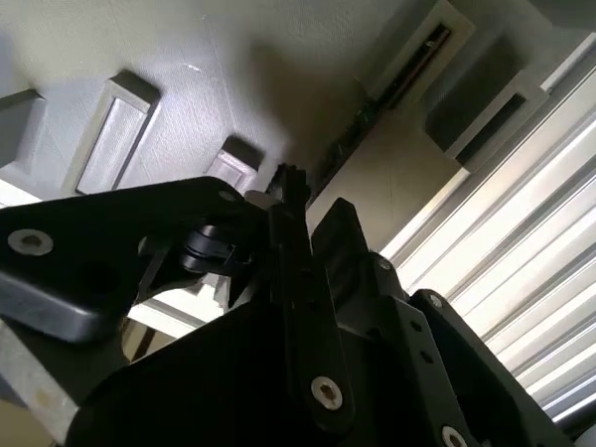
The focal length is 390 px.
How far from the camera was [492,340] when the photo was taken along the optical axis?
0.761ft

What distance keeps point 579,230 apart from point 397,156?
10.5 centimetres

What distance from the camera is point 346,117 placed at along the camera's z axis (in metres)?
0.157

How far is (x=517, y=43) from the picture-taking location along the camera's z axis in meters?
0.142

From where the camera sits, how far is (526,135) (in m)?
0.168

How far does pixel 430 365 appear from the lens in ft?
0.260

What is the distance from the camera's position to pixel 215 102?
154mm

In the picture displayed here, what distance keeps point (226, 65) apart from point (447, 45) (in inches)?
3.06

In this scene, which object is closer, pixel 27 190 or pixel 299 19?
pixel 299 19

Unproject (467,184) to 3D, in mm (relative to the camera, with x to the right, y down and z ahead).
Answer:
(78, -18, 180)

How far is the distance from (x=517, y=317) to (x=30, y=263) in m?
0.236

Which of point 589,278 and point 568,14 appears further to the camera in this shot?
point 589,278

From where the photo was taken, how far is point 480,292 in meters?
0.213

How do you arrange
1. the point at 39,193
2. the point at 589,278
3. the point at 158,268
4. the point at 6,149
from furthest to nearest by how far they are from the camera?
1. the point at 589,278
2. the point at 39,193
3. the point at 6,149
4. the point at 158,268

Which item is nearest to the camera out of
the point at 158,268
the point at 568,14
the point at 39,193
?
the point at 158,268

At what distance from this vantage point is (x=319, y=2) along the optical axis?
136 mm

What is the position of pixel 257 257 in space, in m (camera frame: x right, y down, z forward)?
(-0.011, 0.009, 0.106)

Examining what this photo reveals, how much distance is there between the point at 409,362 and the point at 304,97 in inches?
4.30

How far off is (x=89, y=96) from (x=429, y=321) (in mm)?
148

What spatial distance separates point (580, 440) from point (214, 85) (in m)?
0.305

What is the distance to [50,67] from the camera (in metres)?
0.147

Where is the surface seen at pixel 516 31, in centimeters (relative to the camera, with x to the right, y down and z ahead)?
(7.9, -7.0, 14.0)

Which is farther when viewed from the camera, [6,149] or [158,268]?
[6,149]
